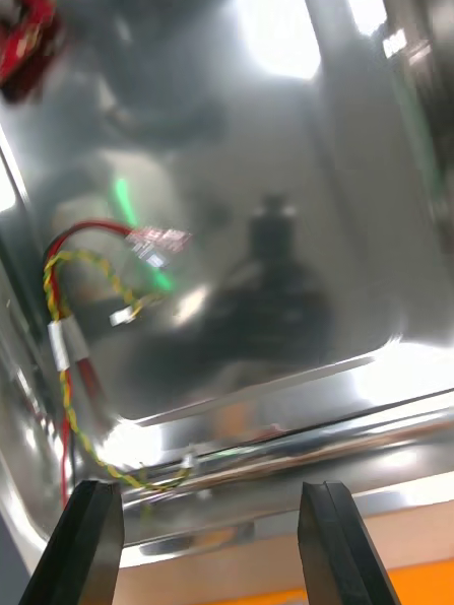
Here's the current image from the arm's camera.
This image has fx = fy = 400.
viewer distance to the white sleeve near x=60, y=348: 8.0 inches
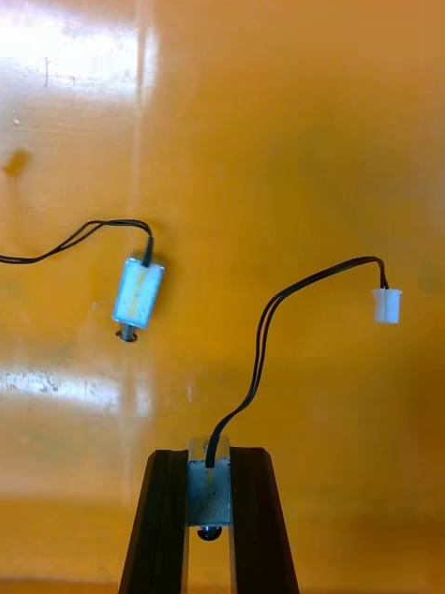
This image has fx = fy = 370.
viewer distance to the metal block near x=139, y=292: 4.3 inches
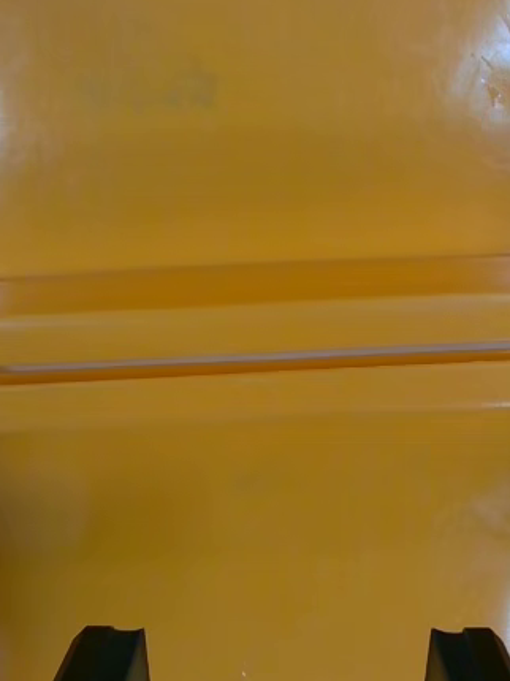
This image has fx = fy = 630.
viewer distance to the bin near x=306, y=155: 9.1 inches
